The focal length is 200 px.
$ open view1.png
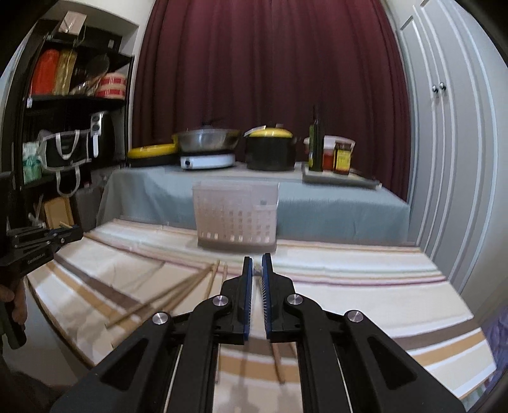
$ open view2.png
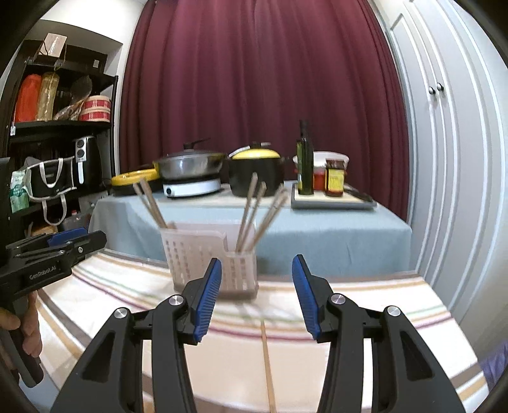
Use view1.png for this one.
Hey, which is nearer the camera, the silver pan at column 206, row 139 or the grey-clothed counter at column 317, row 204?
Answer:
grey-clothed counter
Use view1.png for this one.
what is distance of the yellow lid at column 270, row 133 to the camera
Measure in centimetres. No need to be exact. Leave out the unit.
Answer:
70
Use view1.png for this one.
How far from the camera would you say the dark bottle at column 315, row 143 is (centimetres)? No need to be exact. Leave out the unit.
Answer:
67
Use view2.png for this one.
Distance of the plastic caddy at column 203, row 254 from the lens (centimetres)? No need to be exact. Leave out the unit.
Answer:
34
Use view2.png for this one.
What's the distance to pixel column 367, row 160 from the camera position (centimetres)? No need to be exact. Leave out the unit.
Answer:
89
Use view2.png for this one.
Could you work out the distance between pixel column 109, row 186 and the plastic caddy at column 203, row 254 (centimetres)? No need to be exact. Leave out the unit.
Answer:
104
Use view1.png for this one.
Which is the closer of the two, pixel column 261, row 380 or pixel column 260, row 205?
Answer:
pixel column 261, row 380
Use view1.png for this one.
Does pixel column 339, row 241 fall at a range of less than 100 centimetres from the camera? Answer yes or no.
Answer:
Yes.
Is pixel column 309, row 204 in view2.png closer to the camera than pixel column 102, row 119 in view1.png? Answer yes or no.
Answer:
Yes.
